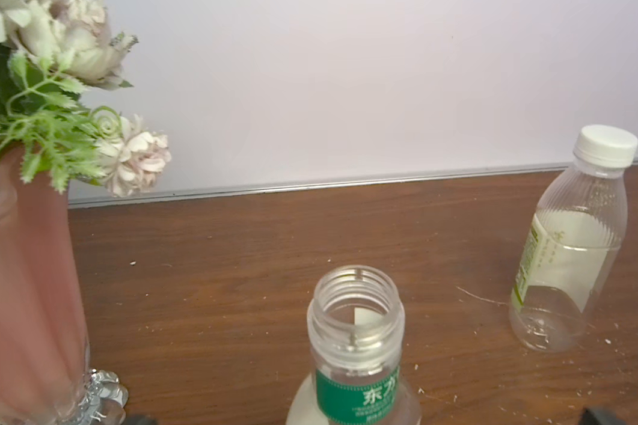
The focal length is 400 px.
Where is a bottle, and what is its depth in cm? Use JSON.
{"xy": [353, 417], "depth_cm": 17.4}
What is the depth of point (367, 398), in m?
0.169
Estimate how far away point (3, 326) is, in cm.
22.7
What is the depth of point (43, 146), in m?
0.182
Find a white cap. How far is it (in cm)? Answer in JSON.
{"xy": [605, 144], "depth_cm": 29.6}
